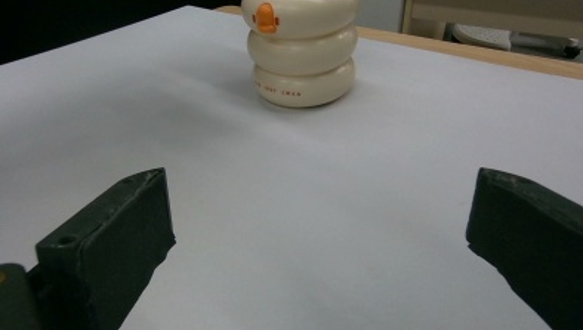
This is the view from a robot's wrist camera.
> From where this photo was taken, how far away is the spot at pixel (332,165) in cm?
24.3
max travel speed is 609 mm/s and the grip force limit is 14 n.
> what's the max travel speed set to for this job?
609 mm/s
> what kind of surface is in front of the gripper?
it's a plain, smooth white tabletop.
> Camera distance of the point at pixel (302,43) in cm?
26.1
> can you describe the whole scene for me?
two dark gripper jaws reach in from the left and right edges over a white surface. past them, near the top, stands a cream-coloured object made of stacked rounded rings, with a small orange beak-like bit on it. behind that there's a wooden-looking edge and some blurry furniture.
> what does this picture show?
a gripper's open dark jaws facing a cream, ringed object with an orange beak-like part on a white surface.
